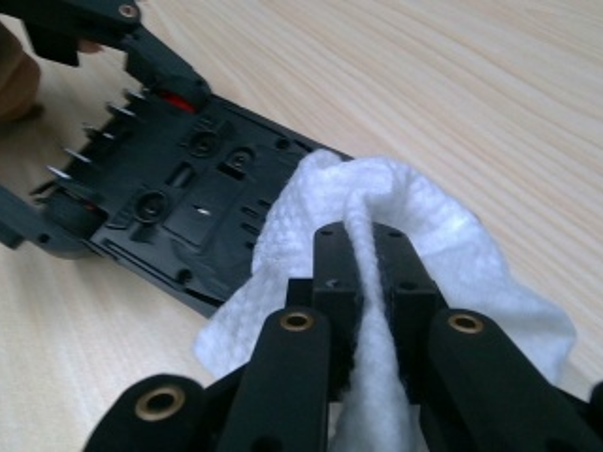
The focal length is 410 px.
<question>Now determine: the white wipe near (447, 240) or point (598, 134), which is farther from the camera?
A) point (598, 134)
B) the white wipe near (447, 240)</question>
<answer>A</answer>
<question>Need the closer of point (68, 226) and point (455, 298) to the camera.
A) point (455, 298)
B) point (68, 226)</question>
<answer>A</answer>
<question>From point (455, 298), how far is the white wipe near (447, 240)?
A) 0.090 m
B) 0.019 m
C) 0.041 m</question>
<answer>B</answer>
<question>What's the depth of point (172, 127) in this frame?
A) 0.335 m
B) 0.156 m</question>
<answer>B</answer>
